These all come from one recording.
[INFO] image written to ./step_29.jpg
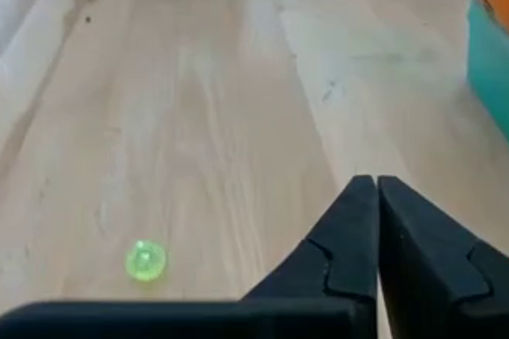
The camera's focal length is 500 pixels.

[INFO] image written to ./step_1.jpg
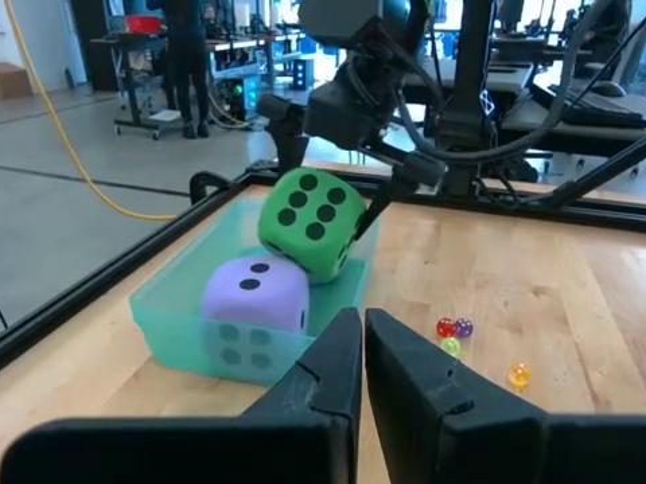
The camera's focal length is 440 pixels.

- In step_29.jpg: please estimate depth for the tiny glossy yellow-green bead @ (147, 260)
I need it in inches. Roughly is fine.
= 9
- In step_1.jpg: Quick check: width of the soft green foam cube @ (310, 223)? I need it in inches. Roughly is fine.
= 4
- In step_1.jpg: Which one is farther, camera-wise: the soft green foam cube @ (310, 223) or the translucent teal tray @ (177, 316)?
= soft green foam cube
